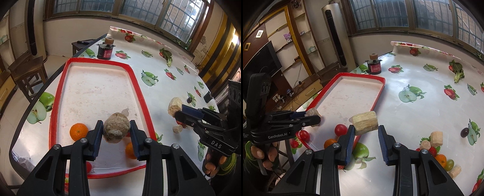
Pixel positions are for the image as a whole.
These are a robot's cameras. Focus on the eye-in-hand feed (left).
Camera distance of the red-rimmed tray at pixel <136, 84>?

approx. 25.9 cm

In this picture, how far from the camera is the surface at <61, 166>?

approx. 5.2 cm

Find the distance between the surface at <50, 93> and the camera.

approx. 18.9 cm

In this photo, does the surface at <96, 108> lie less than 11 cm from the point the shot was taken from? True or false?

false

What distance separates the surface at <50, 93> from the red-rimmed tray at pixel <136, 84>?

approx. 23.6 cm

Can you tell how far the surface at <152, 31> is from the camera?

approx. 96.7 cm

